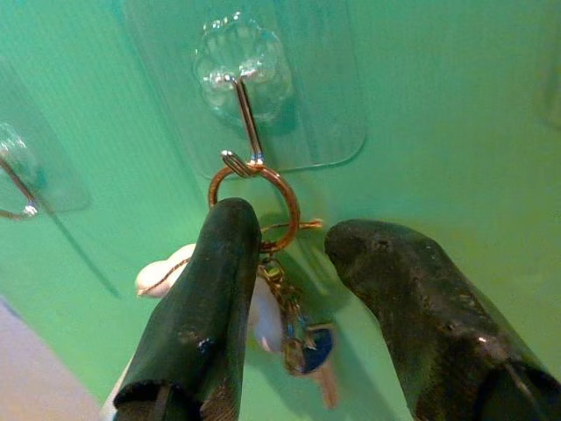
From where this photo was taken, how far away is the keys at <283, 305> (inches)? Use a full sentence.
Looking through the camera, the keys at <283, 305> are about 4.6 inches away.

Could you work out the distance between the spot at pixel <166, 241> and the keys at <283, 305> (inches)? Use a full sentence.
Going straight from the spot at pixel <166, 241> to the keys at <283, 305> covers 2.0 inches.

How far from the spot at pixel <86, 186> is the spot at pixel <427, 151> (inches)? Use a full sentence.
As the crow flies, the spot at pixel <427, 151> to the spot at pixel <86, 186> is 4.5 inches.

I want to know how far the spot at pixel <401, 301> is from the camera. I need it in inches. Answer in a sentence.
The distance between the camera and the spot at pixel <401, 301> comes out to 2.7 inches.

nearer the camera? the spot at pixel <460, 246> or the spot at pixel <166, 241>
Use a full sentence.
When the spot at pixel <460, 246> and the spot at pixel <166, 241> are compared by distance to the camera, the closer is the spot at pixel <460, 246>.

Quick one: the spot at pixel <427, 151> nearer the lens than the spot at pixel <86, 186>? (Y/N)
Y

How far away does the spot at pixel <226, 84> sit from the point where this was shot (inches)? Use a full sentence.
The z-distance from the camera to the spot at pixel <226, 84> is 3.7 inches.

